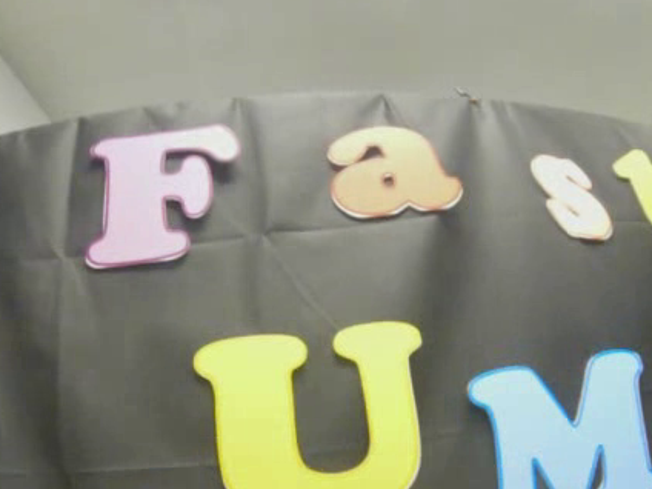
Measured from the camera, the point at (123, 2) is 2.20 m away.
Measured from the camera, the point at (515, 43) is 2.47 m away.
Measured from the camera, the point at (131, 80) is 2.76 m away.
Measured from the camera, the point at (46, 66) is 2.51 m away.
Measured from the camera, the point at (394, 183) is 0.98 m away.
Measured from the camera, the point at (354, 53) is 2.66 m away.
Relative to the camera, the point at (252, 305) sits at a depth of 0.79 m.
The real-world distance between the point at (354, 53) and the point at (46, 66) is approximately 1.80 m.
